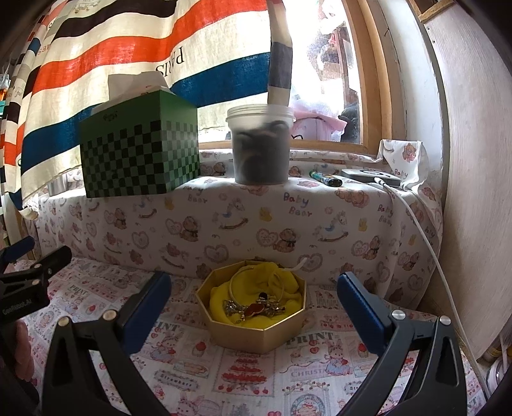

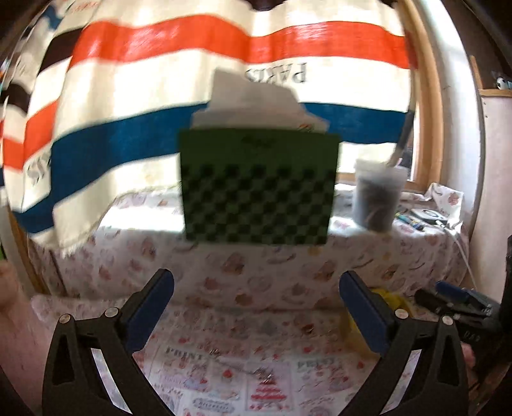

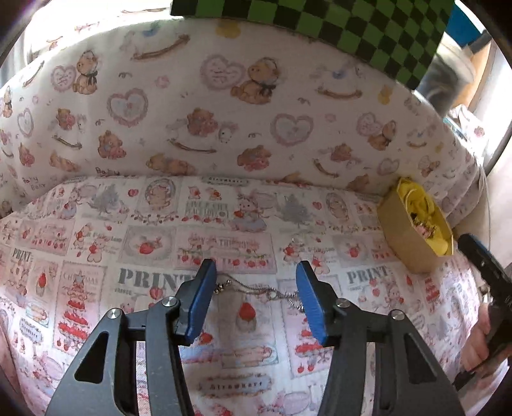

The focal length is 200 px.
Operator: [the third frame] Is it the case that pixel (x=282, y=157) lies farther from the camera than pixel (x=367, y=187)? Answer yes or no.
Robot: no
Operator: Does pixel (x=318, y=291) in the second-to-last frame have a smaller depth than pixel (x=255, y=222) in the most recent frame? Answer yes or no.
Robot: no
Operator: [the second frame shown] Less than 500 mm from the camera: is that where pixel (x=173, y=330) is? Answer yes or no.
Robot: yes
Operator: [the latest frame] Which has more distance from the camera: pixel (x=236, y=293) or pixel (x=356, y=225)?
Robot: pixel (x=356, y=225)
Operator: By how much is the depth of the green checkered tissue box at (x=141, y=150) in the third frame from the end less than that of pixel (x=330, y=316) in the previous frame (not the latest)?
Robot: 70 mm
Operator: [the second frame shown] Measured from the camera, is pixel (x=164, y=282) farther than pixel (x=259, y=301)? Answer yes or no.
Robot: no
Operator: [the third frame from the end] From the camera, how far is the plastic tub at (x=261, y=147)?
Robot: 236 mm
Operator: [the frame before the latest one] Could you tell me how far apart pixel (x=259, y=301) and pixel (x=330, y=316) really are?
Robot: 122 mm
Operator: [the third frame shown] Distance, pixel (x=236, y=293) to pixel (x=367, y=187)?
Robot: 198 mm
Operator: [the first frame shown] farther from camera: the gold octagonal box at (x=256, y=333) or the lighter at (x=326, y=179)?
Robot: the lighter
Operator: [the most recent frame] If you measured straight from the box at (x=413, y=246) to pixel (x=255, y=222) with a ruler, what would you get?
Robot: 167 mm
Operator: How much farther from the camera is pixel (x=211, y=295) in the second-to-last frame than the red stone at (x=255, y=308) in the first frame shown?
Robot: 81 mm
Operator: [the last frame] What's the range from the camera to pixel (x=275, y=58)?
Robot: 98 mm
